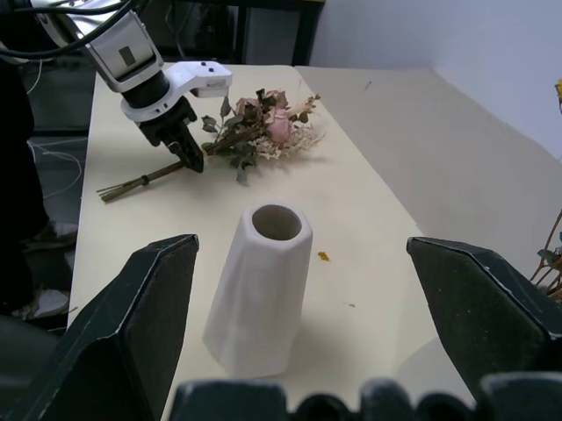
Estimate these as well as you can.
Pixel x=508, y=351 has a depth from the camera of 2.5 inches.
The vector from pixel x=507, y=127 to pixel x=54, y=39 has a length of 32.5 inches.
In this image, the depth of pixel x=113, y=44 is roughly 12.0 inches.
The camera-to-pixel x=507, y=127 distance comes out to 29.4 inches.
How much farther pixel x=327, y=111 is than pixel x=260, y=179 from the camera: 7.4 inches.
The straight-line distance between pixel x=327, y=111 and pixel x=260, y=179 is 10.5 inches.
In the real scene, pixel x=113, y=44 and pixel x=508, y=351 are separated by 13.8 inches, point to point.
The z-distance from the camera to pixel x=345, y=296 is 14.2 inches.
